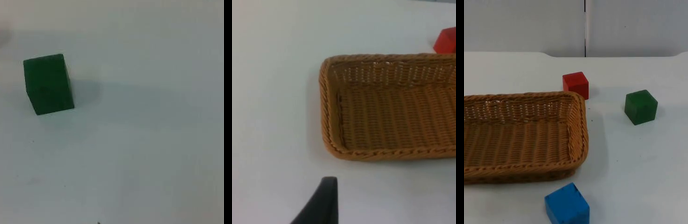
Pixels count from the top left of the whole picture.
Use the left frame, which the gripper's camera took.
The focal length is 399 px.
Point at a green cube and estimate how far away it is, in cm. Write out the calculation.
Location: (47, 84)
Edges: (42, 57), (53, 112)
Apparent size = sqrt((53 - 42)**2 + (112 - 57)**2) = 56 px
Physical size ~ 6.7 cm
Depth = focal length * physical size / apparent size = 399 * 6.7 / 56 = 47.7 cm
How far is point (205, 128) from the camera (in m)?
0.48
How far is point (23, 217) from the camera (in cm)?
43.2
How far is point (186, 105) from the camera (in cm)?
49.4
